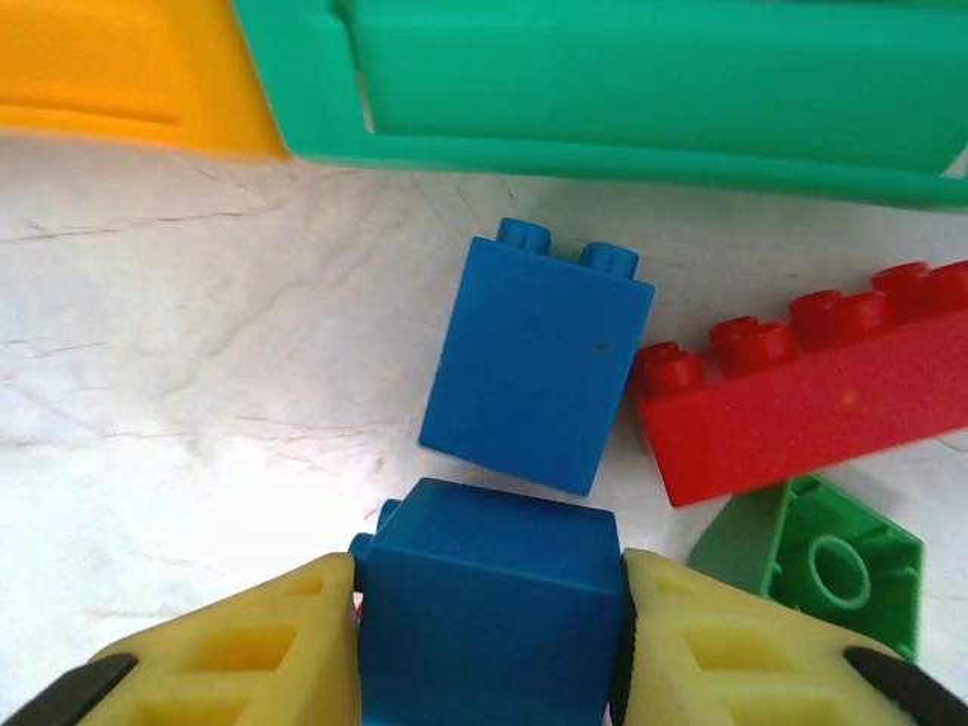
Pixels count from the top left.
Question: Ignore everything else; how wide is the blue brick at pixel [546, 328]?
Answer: 3.1cm

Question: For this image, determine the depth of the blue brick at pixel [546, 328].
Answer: 10.0cm

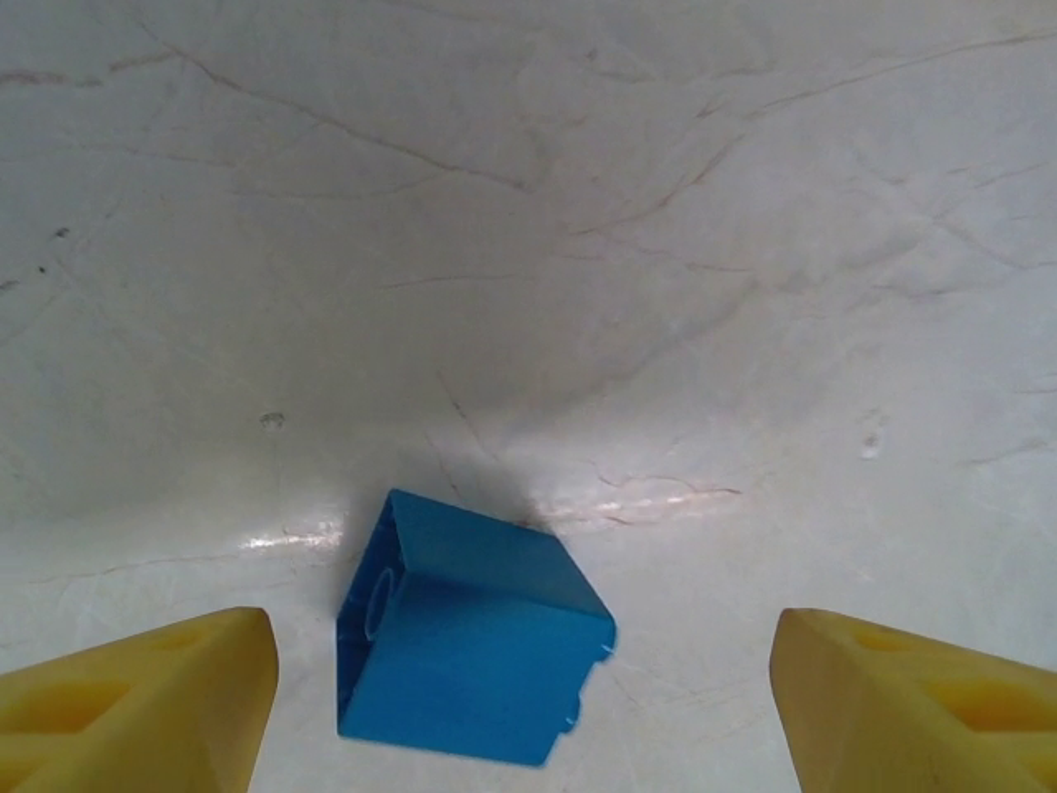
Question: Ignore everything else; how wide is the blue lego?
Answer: 4.8cm

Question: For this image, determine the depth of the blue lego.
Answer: 10.3cm

